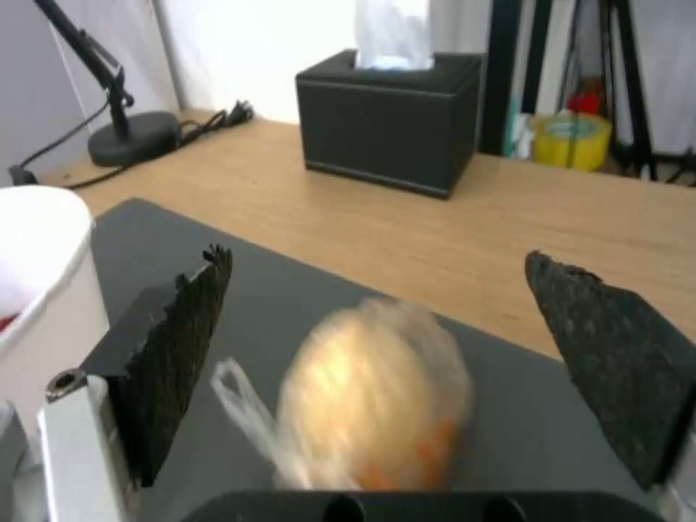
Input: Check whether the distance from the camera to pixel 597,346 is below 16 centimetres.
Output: Yes
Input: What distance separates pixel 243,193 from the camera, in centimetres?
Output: 45.6 centimetres
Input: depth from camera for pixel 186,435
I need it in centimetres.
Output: 22.1 centimetres
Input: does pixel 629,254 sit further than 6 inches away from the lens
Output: Yes
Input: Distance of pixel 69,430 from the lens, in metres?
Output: 0.062 metres
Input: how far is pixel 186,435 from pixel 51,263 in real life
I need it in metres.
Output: 0.177 metres
